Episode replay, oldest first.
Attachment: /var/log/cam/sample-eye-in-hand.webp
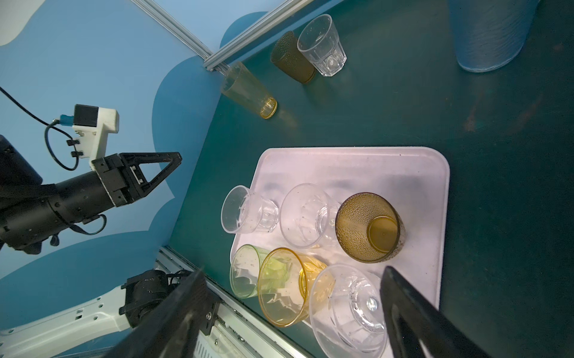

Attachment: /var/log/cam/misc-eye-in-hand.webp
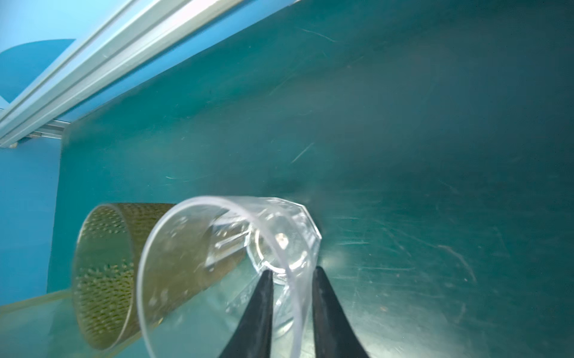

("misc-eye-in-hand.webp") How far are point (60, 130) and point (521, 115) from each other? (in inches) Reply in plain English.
Estimated: 28.3 inches.
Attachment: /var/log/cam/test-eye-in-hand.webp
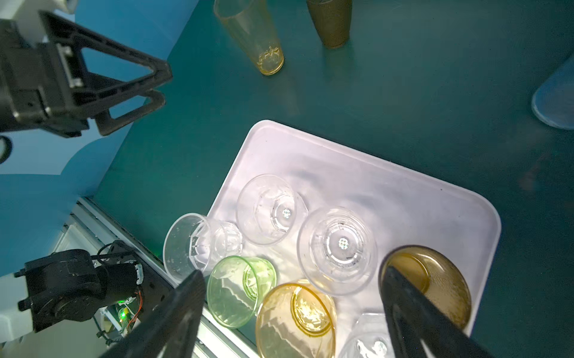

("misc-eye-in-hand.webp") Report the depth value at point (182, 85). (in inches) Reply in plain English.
I'd say 10.4 inches.
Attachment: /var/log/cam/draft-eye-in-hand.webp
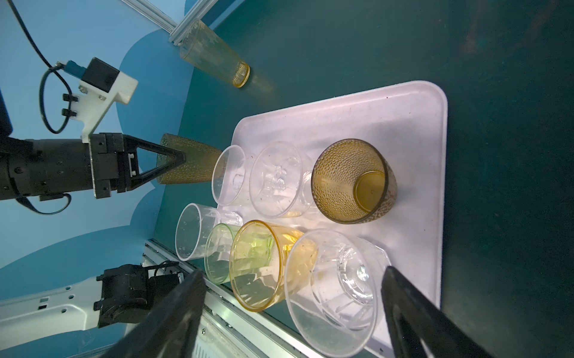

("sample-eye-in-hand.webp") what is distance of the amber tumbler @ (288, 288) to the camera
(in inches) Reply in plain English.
Close to 12.0 inches.
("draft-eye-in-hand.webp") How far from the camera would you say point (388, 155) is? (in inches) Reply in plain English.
The camera is 9.4 inches from point (388, 155).
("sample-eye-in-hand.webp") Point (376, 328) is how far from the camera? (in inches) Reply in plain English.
Maybe 9.9 inches.
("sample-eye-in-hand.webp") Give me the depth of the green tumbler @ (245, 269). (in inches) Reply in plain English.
13.3 inches or so.
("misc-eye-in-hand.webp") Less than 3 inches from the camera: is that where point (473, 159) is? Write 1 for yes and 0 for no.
0
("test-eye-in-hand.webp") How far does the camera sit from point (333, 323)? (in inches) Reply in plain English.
Estimated at 7.5 inches.
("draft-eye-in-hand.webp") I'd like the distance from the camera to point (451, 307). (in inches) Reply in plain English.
7.0 inches from the camera.
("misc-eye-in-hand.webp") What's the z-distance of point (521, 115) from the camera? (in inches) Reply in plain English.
Somewhere near 4.4 inches.
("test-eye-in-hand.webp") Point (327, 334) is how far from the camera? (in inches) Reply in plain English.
7.9 inches, roughly.
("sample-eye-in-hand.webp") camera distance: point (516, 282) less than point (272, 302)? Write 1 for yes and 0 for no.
1
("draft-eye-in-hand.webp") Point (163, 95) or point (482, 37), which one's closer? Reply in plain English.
Point (482, 37) is in front.
